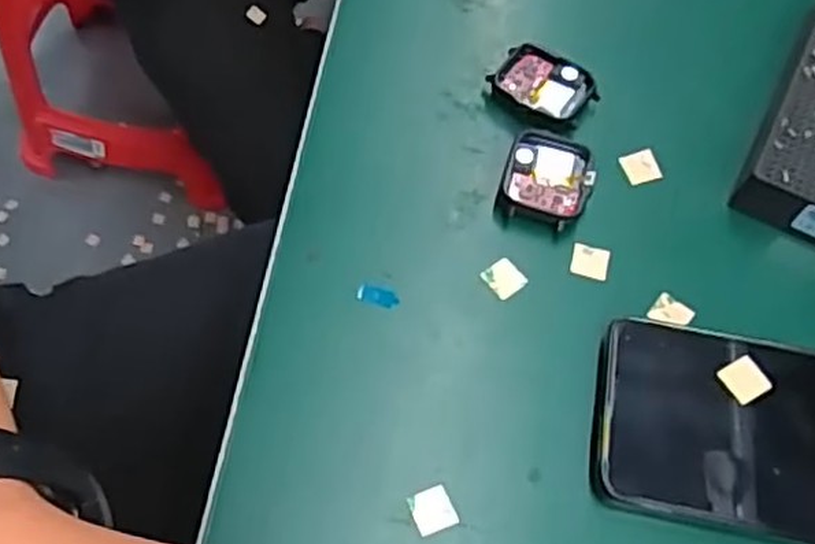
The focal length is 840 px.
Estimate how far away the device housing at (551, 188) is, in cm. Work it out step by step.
Edge pixels: (559, 137), (536, 221)
True size ≈ 4.0 cm
Size in pixels = sqrt((559 - 536)^2 + (221 - 137)^2) = 87 px
Depth = focal length * true size / size in pixels = 840 * 4.0 / 87 = 38.6 cm
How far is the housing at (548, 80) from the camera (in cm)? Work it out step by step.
Edge pixels: (497, 67), (586, 106)
True size ≈ 4.7 cm
Size in pixels = sqrt((586 - 497)^2 + (106 - 67)^2) = 97 px
Depth = focal length * true size / size in pixels = 840 * 4.7 / 97 = 40.7 cm
